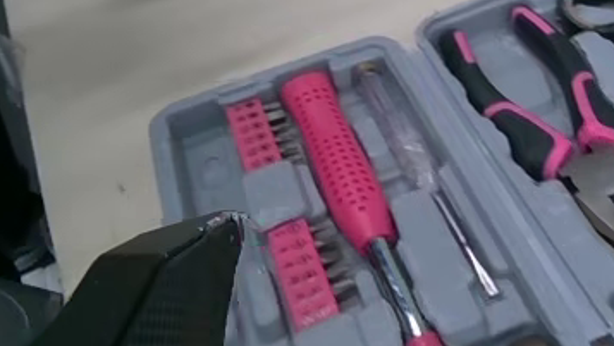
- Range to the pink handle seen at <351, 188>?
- 26.5cm
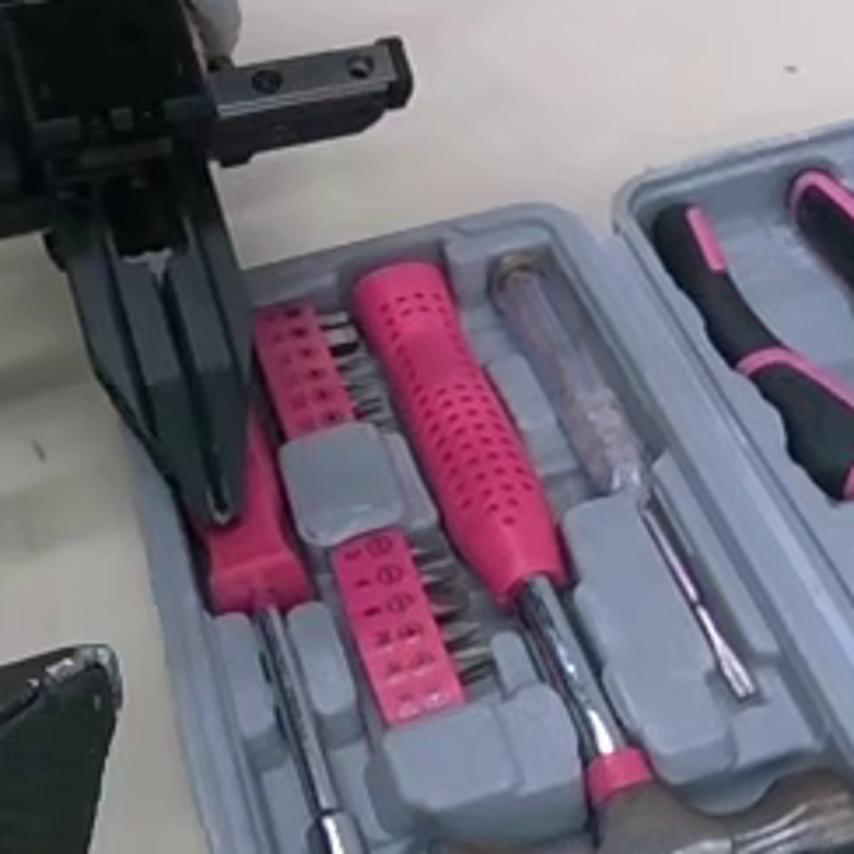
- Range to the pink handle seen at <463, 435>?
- 30.0cm
